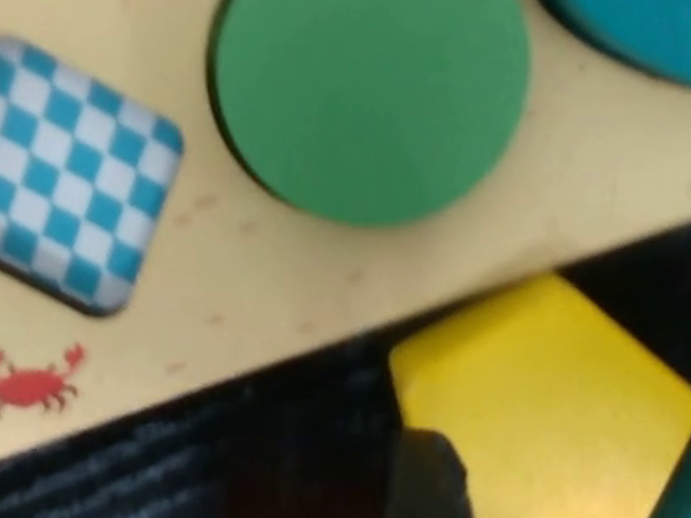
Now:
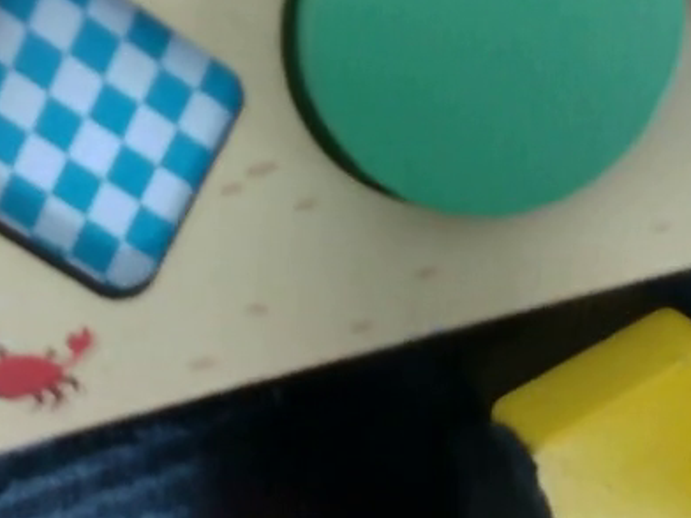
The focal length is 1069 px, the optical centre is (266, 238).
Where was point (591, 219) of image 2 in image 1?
[490, 218]
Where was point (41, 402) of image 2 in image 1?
[48, 408]
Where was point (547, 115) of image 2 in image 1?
[428, 136]
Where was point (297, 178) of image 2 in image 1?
[237, 208]
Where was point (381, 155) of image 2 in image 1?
[294, 183]
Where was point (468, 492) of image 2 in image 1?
on the gripper
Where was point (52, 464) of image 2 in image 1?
[65, 462]
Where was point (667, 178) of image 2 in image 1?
[551, 177]
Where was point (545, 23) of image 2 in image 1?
[416, 62]
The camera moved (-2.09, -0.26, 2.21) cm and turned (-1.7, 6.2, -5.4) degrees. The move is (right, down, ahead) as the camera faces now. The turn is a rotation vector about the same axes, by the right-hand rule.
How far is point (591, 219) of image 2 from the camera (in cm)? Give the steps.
In image 1: (490, 218)
Lens distortion: small
Without the rotation = (490, 218) rotated by (1.7, -6.2, 5.4) degrees = (374, 202)
Disparity in x = 374 - 591 = -217 px
Pixels from centre = 374 - 266 = 108 px
Depth = (focal length * move right - pixels from centre * move ahead) / disparity = (1069 * (-2.09) - 108 * 2.21) / (-217) = (-2234.21 - 238.68) / (-217) = -2472.89 / (-217) = 11.4 cm
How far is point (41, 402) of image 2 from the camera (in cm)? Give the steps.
In image 1: (48, 408)
Lens distortion: small
Without the rotation = (48, 408) rotated by (1.7, -6.2, 5.4) degrees = (-89, 353)
Disparity in x = -89 - 41 = -130 px
Pixels from centre = -89 - 266 = -355 px
Depth = (focal length * move right - pixels from centre * move ahead) / disparity = (1069 * (-2.09) - (-355) * 2.21) / (-130) = (-2234.21 - (-784.55)) / (-130) = -1449.66 / (-130) = 11.2 cm
